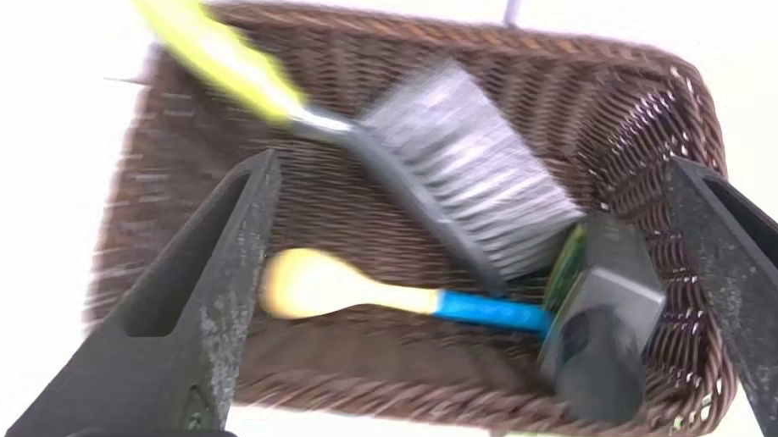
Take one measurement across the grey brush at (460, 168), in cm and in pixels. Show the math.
Actual size ~ 13.1 cm
Edge pixels: (379, 101), (559, 250)
Size in pixels = sqrt((559 - 379)**2 + (250 - 101)**2) = 234 px
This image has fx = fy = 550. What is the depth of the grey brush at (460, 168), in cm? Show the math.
Depth = focal length * actual size / size in pixels = 550 * 13.1 / 234 = 30.8 cm
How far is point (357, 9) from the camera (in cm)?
29.8
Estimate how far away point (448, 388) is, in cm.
24.0
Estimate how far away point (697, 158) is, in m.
0.28
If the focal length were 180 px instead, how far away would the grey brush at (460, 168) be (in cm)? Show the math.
Depth = focal length * actual size / size in pixels = 180 * 13.1 / 234 = 10.1 cm
